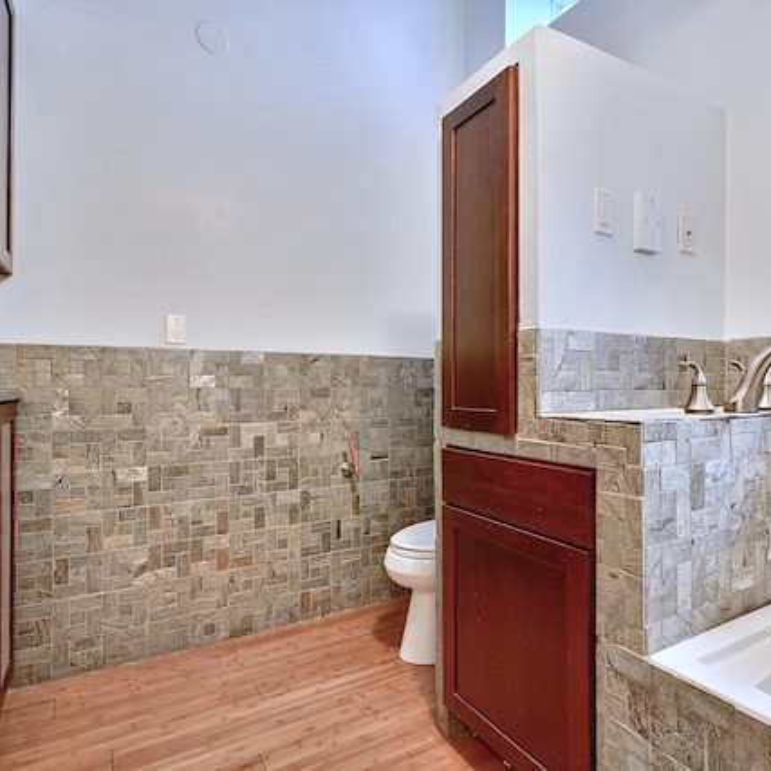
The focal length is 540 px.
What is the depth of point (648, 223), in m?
1.64
